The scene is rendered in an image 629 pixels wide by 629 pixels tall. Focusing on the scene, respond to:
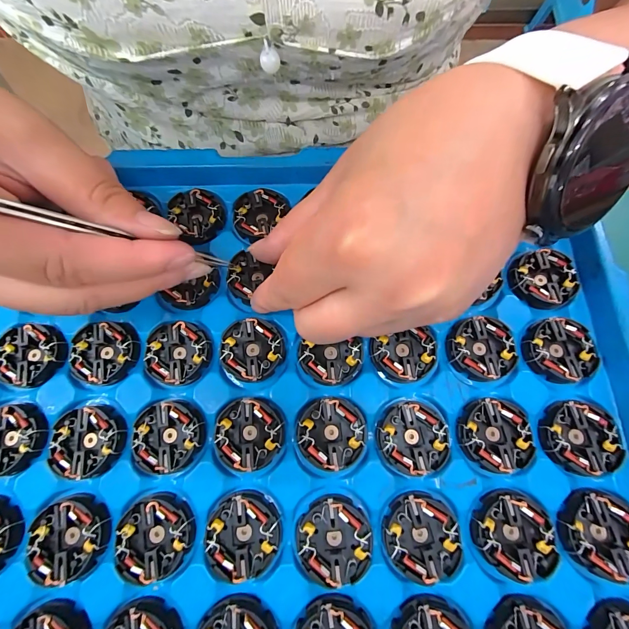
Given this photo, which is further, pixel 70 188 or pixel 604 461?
pixel 604 461

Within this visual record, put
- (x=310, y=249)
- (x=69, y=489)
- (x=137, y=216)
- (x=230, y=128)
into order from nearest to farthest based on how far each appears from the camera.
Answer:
(x=310, y=249)
(x=137, y=216)
(x=69, y=489)
(x=230, y=128)

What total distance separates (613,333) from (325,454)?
0.15 metres

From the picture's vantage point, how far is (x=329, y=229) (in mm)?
90

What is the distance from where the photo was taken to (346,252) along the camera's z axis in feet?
0.29

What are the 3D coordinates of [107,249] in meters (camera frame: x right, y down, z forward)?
(-0.074, -0.023, 0.111)

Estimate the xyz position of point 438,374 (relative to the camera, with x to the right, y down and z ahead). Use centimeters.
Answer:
(6.1, 3.0, 15.3)

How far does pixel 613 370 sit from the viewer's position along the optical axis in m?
0.15

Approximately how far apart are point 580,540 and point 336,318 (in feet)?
0.46

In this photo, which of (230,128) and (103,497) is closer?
(103,497)

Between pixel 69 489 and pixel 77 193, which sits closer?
pixel 77 193

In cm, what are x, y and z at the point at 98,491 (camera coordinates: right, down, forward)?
(-9.8, 8.0, 14.0)

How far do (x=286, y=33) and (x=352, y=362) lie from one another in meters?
0.14

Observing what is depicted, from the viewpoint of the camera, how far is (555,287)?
160mm

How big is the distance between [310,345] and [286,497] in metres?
0.07

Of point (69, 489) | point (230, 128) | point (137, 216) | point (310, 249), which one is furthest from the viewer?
point (230, 128)

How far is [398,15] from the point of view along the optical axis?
0.403 feet

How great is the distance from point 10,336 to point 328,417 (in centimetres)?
16.5

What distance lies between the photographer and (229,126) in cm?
19.1

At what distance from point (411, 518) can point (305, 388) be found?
2.81 inches

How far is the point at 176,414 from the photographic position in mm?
144

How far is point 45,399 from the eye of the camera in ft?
0.50

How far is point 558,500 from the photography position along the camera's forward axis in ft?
0.45
